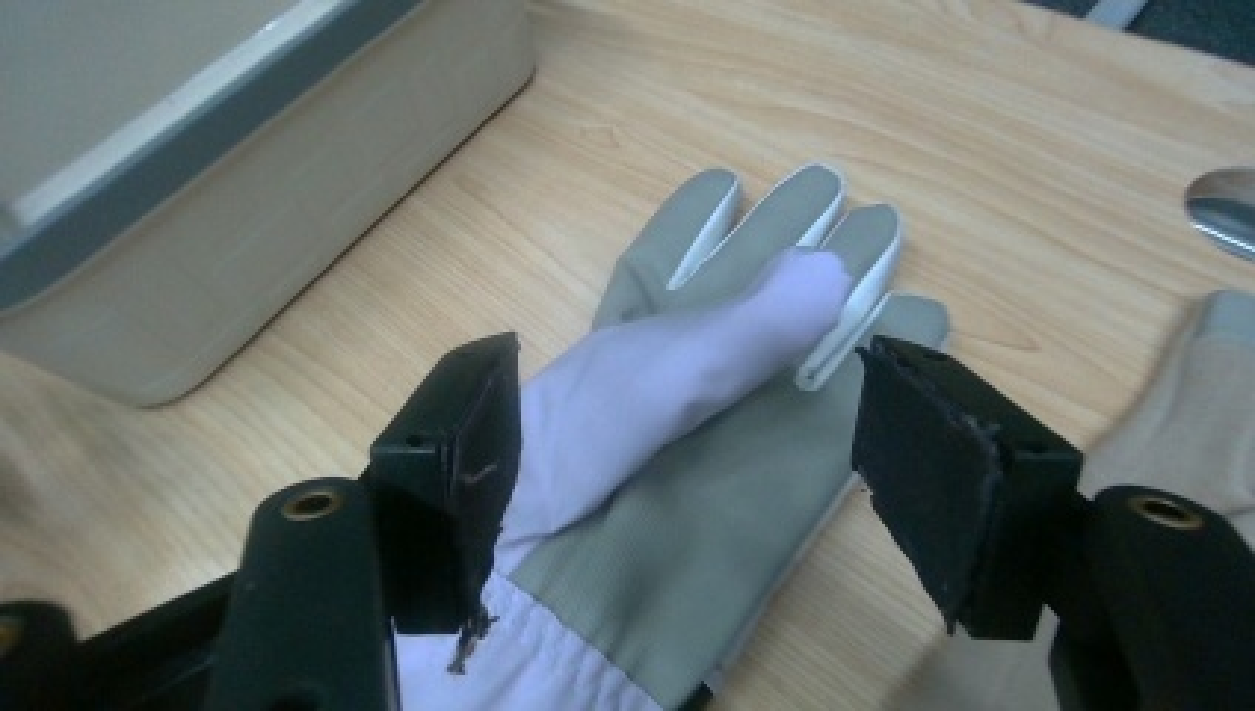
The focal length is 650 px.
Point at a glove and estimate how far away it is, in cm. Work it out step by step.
Pixel: (676, 490)
Endpoints: (534, 380), (798, 556)
Size in the image = sqrt((798 - 534)**2 + (556 - 380)**2) = 317 px
Physical size ~ 9.1 cm
Depth = focal length * physical size / size in the image = 650 * 9.1 / 317 = 18.7 cm
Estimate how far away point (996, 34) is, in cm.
31.1
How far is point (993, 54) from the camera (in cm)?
30.4
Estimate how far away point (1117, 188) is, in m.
0.256
